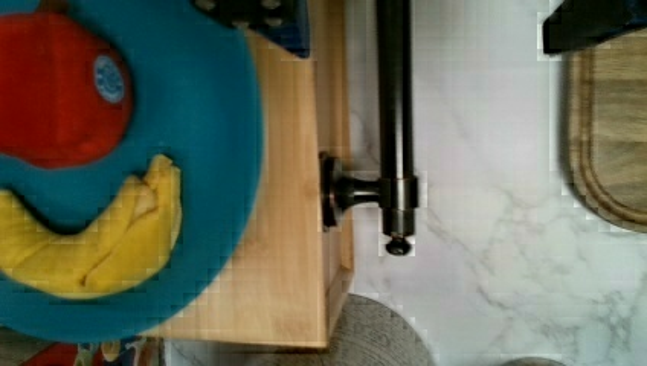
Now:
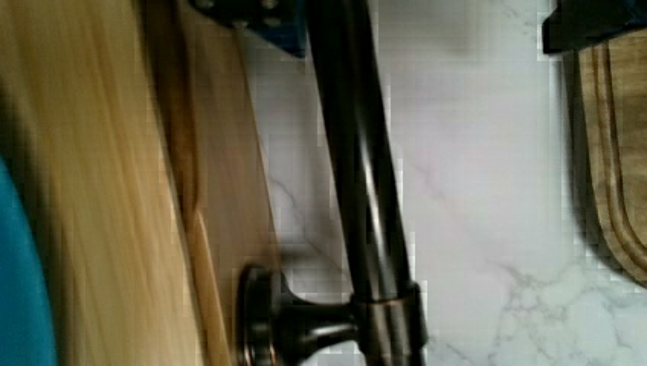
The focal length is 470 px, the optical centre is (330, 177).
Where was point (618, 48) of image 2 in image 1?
[602, 46]
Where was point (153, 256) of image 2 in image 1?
[300, 118]
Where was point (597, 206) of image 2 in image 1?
[571, 153]
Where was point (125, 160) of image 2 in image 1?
[294, 69]
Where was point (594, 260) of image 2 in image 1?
[567, 194]
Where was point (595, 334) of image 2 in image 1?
[562, 247]
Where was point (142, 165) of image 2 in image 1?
[302, 72]
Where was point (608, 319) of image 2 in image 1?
[573, 238]
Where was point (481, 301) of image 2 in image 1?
[483, 212]
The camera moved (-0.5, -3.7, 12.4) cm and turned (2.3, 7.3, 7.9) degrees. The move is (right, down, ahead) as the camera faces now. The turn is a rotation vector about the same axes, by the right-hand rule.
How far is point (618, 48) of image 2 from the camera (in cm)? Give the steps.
Same point in image 1: (602, 46)
Lens distortion: small
With the camera's turn undone = (602, 46) rotated by (-2.3, -7.3, -7.9) degrees = (507, 44)
Disparity in x = 507 − 618 = -111 px
Pixels from centre = 507 − 330 = 177 px
Depth = (focal length × move right − pixels from centre × move ahead) / disparity = (470 × (-0.5) − 177 × 12.4) / (-111) = (-235 − 2194.8) / (-111) = -2429.8 / (-111) = 21.9 cm
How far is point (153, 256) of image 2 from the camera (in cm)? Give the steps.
Same point in image 1: (300, 118)
Lens distortion: small
With the camera's turn undone = (300, 118) rotated by (-2.3, -7.3, -7.9) degrees = (233, 145)
Disparity in y = 145 − 256 = -111 px
Pixels from centre = 145 − 177 = -32 px
Depth = (focal length × move down − pixels from centre × move ahead) / disparity = (470 × (-3.7) − (-32) × 12.4) / (-111) = (-1739 − (-396.8)) / (-111) = -1342.2 / (-111) = 12.1 cm
